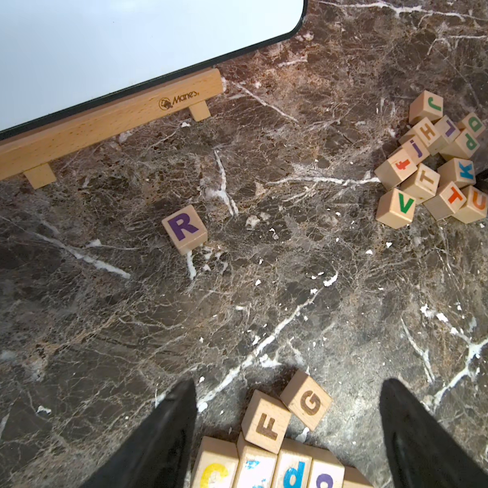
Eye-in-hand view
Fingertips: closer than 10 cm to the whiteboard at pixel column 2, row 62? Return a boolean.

false

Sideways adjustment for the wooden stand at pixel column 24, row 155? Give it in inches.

7 in to the left

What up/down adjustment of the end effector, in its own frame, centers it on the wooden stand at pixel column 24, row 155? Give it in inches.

2 in up

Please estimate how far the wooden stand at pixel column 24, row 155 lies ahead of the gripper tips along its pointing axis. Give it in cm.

roughly 14 cm

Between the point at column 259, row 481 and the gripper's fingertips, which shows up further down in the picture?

the point at column 259, row 481

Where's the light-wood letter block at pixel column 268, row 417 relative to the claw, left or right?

left

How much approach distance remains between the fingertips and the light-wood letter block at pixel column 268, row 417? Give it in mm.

roughly 74 mm

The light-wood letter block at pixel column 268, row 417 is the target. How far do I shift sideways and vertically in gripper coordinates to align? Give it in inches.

1 in to the left and 5 in down

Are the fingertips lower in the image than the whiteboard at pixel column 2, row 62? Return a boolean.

true

